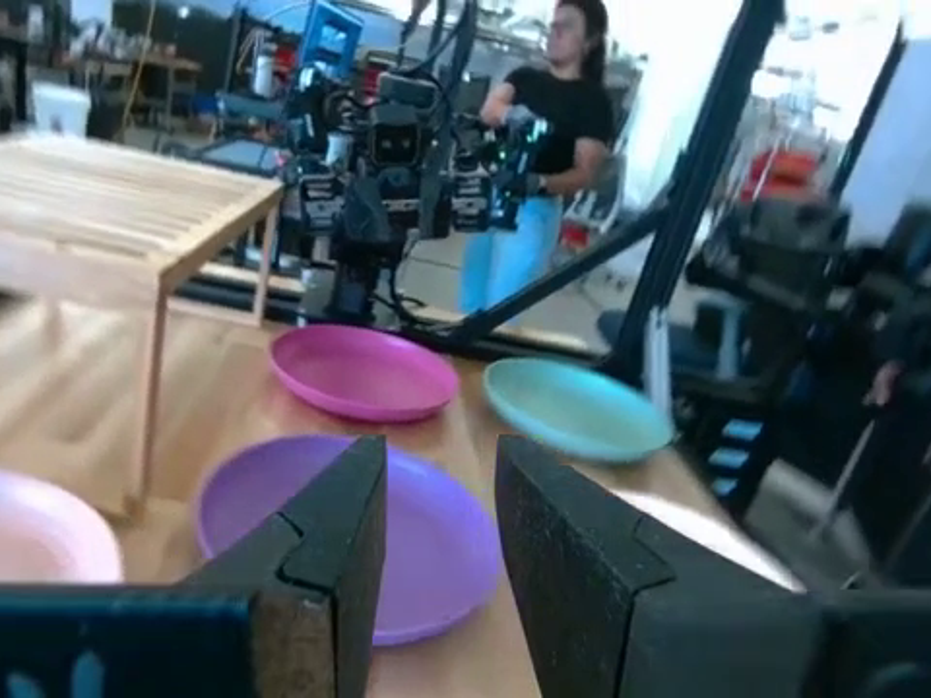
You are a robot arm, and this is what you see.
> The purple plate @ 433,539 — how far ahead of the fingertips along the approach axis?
The purple plate @ 433,539 is 27.5 centimeters ahead.
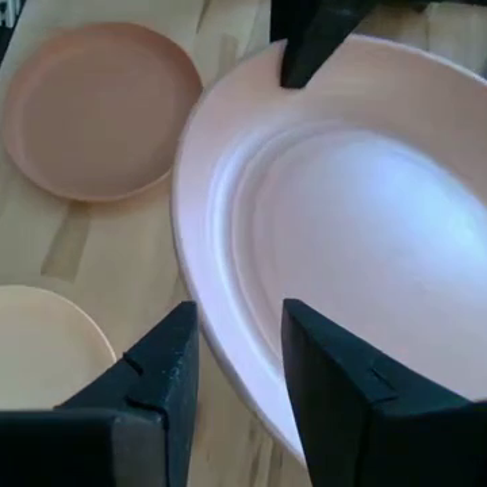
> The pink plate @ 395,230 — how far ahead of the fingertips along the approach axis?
The pink plate @ 395,230 is 7.8 centimeters ahead.
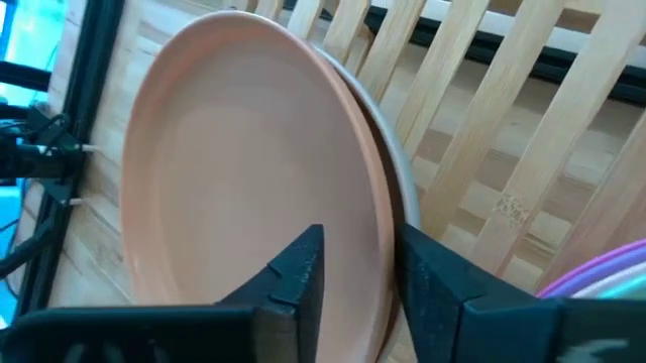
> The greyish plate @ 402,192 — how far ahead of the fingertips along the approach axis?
The greyish plate @ 402,192 is 0.6 centimeters ahead.
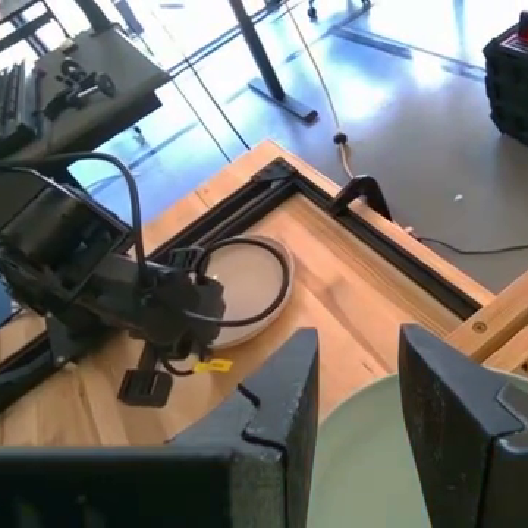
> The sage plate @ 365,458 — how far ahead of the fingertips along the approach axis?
The sage plate @ 365,458 is 12.5 centimeters ahead.
